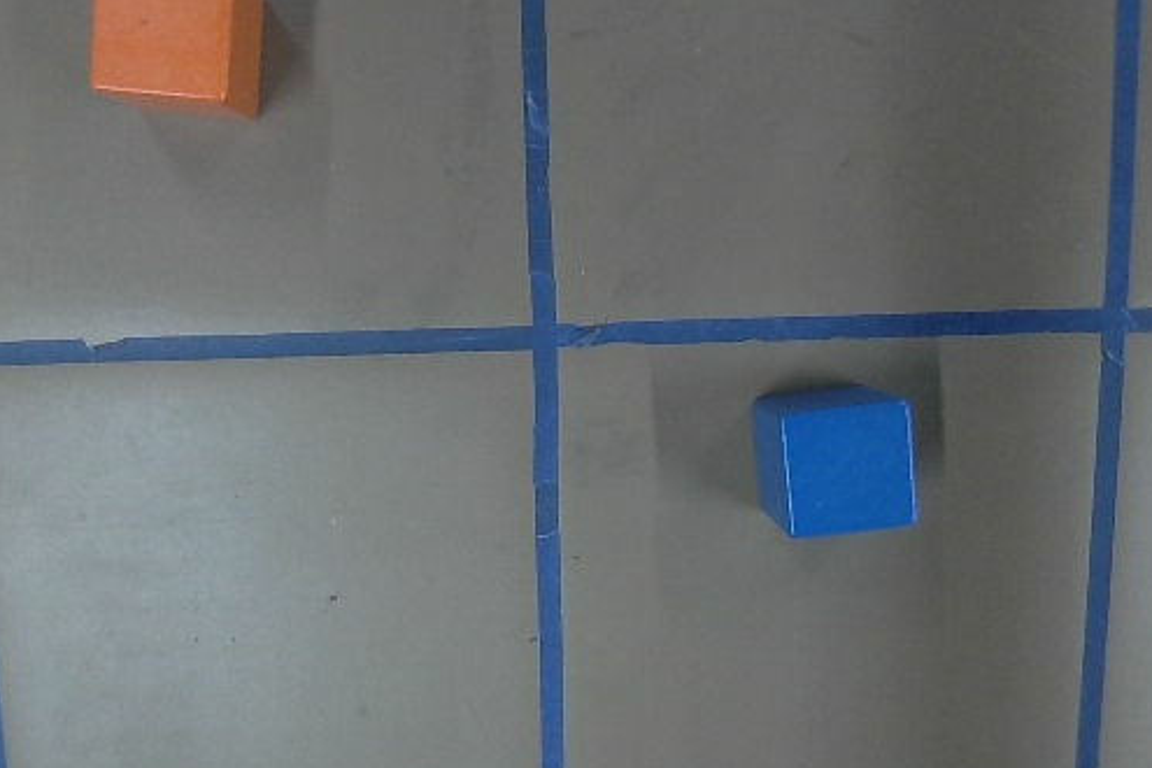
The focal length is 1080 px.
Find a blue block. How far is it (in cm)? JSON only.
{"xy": [836, 475], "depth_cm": 40.5}
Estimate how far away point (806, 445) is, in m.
0.40
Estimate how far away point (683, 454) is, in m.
0.46
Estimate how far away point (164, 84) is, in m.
0.38
